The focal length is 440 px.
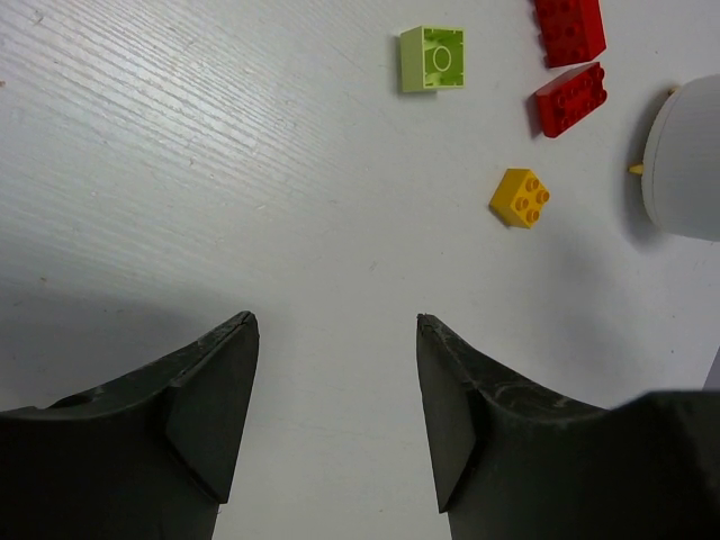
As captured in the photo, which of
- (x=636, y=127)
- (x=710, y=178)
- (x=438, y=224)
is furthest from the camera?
(x=636, y=127)

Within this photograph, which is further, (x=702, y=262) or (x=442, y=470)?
(x=702, y=262)

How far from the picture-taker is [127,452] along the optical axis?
6.4cm

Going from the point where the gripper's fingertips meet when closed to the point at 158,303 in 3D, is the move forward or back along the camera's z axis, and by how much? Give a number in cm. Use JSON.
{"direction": "forward", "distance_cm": 6.5}

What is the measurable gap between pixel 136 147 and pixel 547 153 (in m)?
0.292

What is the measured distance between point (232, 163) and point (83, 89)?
68mm

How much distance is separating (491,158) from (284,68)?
16.2 cm

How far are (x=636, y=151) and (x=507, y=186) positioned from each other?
18.8 cm

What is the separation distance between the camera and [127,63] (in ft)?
0.611

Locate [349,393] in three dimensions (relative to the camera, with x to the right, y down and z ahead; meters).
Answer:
(-0.002, 0.078, 0.291)

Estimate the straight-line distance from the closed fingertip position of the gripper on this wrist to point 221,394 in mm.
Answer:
51

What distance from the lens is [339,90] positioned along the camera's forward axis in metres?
0.240

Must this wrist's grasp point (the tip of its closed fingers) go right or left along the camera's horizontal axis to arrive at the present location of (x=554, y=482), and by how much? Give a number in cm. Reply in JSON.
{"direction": "right", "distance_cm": 3.0}

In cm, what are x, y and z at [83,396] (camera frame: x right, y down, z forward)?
(-4.7, 2.2, 7.7)

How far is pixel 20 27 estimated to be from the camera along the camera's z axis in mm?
166

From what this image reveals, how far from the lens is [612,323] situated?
45.7 cm

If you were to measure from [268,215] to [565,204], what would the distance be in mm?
263

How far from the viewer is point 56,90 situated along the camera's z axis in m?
0.176

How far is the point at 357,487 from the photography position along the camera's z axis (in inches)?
12.36

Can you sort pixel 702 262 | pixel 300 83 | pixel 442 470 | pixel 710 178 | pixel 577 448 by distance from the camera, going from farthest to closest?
pixel 702 262
pixel 710 178
pixel 300 83
pixel 442 470
pixel 577 448

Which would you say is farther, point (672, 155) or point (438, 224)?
point (672, 155)

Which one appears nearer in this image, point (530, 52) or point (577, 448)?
point (577, 448)

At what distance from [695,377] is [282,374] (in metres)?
0.642

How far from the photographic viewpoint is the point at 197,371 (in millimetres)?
92

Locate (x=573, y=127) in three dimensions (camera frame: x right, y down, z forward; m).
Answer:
(0.179, -0.118, 0.353)

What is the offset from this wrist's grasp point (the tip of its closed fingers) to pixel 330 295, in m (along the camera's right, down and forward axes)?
(-0.007, -0.004, 0.116)

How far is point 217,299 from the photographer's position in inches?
9.06
